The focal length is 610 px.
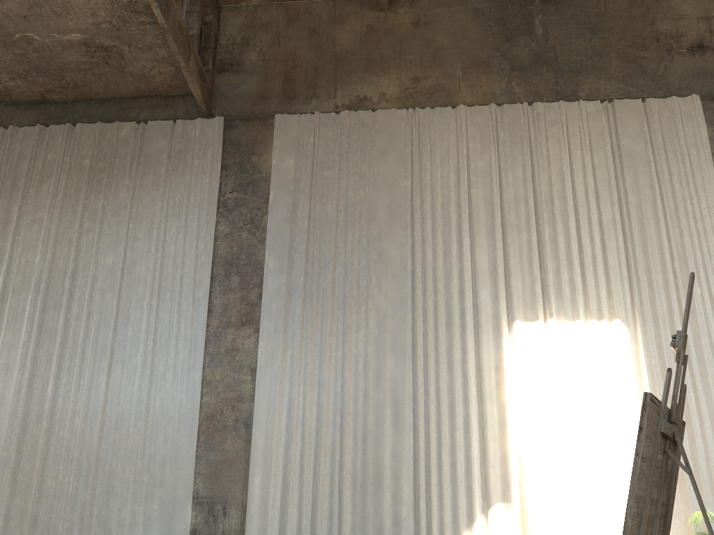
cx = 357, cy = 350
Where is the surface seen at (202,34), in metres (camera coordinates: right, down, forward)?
(-3.08, -6.29, 12.20)

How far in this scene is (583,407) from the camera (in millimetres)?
9414

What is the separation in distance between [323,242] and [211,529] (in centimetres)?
508

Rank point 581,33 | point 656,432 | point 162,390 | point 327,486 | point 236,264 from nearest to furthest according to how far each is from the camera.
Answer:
point 656,432 → point 327,486 → point 162,390 → point 236,264 → point 581,33

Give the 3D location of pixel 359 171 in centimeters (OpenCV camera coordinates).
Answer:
(4, -321, 1102)

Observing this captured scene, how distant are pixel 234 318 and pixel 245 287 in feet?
1.96

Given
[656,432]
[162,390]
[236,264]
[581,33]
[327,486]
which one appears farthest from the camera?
[581,33]

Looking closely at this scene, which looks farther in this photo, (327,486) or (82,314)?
(82,314)

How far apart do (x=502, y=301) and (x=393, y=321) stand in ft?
5.94

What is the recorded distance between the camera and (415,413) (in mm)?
9625

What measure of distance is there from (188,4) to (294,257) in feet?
17.2

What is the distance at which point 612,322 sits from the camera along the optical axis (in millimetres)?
9805

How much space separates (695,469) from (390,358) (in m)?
4.81

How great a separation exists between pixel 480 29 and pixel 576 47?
186cm

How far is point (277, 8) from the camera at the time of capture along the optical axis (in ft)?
41.0

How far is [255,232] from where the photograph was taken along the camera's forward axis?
36.0 ft

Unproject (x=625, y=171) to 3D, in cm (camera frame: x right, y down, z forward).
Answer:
(463, -308, 1056)

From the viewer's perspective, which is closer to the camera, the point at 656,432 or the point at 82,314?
the point at 656,432

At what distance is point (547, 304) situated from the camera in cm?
992

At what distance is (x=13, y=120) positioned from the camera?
1217 centimetres

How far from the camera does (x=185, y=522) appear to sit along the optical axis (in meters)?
9.40

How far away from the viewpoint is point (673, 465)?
8.63 ft

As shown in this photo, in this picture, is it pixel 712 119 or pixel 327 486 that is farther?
pixel 712 119
